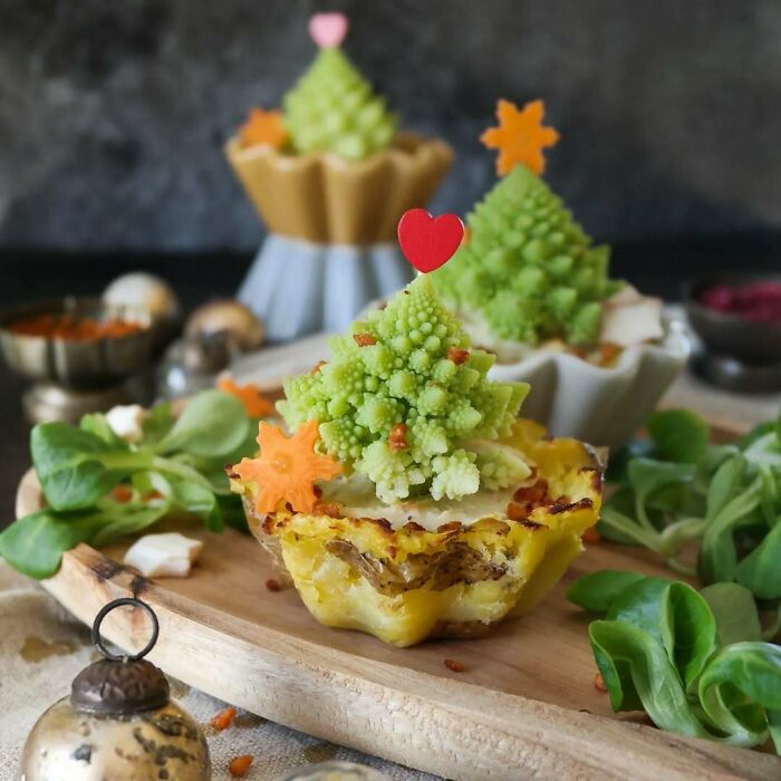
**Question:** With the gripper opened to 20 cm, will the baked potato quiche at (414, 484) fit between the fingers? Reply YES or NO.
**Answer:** YES

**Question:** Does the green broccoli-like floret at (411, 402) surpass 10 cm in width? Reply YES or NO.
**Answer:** NO

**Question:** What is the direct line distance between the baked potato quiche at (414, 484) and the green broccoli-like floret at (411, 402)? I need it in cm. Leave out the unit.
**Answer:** 2.1

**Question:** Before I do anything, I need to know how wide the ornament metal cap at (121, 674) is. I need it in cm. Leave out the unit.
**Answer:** 1.9

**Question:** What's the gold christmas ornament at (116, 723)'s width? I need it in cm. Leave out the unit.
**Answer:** 3.6

